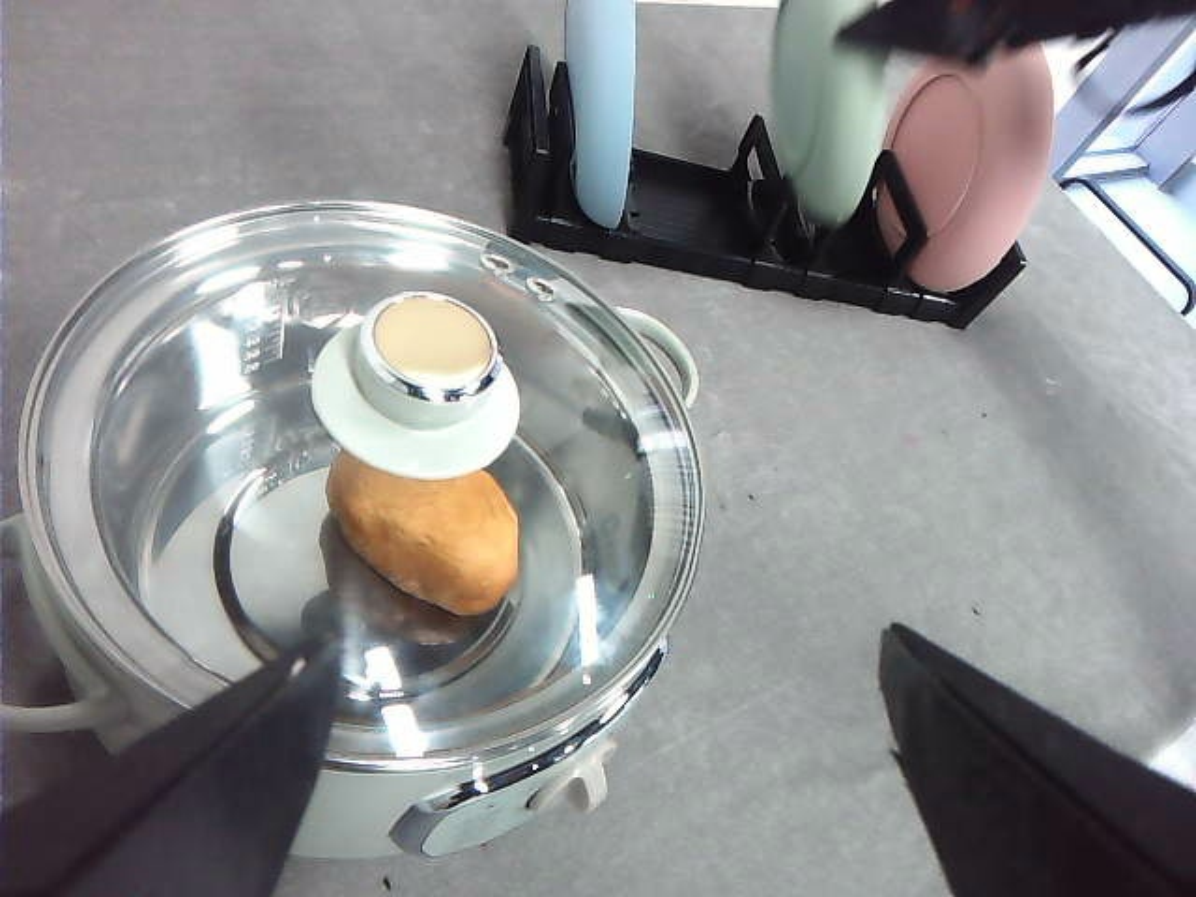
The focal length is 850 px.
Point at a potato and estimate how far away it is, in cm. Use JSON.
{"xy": [425, 535], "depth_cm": 34.5}
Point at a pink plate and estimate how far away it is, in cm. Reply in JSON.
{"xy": [957, 170], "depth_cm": 63.8}
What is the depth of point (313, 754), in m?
0.115
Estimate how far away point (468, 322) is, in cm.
29.4
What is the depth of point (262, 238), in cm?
35.2
